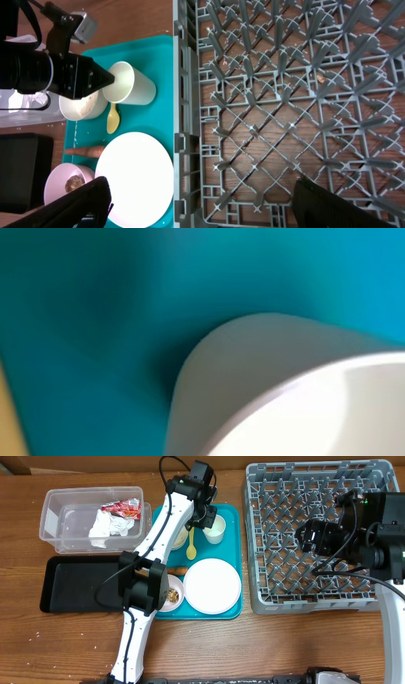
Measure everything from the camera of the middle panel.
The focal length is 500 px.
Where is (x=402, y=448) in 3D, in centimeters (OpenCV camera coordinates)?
(4.8, 2.6, 12.6)

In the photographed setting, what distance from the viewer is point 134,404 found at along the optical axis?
0.532 ft

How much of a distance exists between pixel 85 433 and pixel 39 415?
1.6 centimetres

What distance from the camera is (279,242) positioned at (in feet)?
0.523

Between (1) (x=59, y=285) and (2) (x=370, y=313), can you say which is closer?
(1) (x=59, y=285)

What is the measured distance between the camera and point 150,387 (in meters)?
0.162

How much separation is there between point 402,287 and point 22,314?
12.3 centimetres

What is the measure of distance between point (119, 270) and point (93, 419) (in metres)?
0.049

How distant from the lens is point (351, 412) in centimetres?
14.5

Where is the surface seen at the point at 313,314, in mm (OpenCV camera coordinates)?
(36, -9, 167)

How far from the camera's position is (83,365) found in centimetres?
15.6

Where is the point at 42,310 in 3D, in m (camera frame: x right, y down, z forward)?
(-0.049, -0.010, 0.150)

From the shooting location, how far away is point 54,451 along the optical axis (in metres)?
0.161

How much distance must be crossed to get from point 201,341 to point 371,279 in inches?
2.36

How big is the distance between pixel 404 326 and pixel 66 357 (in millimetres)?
112

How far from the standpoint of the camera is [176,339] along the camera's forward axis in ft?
0.525

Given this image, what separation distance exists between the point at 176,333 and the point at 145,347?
0.42 inches

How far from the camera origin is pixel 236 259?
158 millimetres

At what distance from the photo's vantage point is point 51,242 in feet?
0.480
